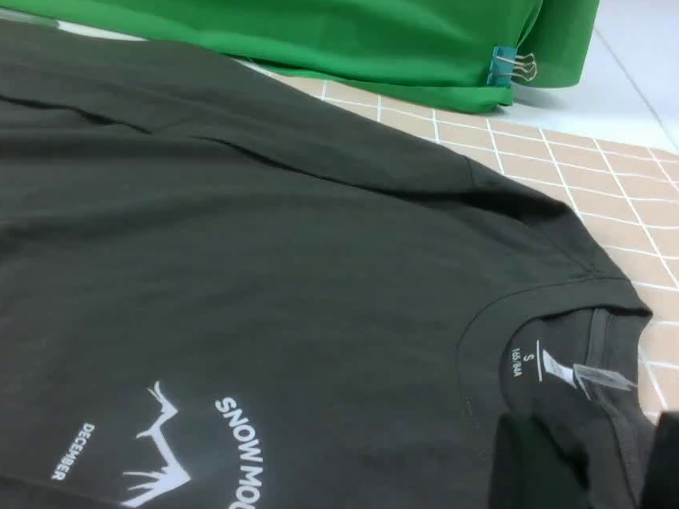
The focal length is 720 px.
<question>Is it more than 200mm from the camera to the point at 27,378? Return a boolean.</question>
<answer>true</answer>
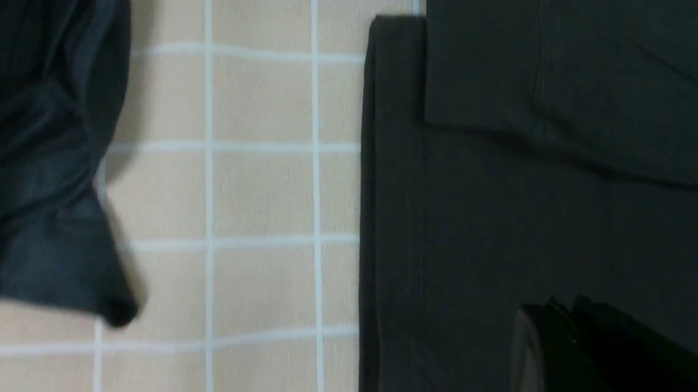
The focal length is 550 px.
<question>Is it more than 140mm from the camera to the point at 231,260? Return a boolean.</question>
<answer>true</answer>
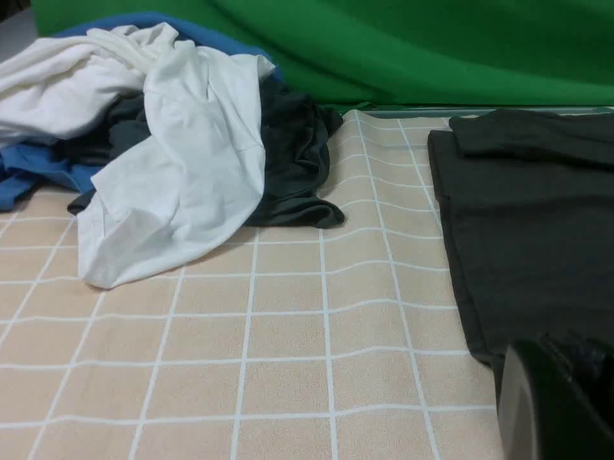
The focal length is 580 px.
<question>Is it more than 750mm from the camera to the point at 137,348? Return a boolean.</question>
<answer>false</answer>
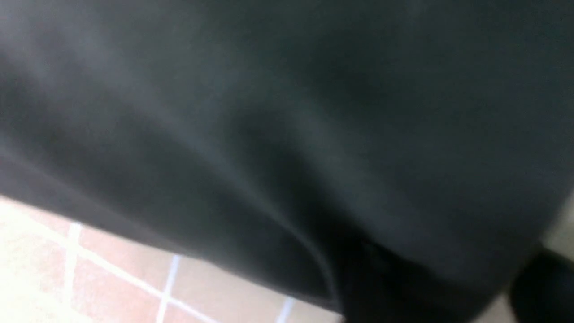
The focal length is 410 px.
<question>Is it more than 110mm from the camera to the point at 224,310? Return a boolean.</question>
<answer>true</answer>
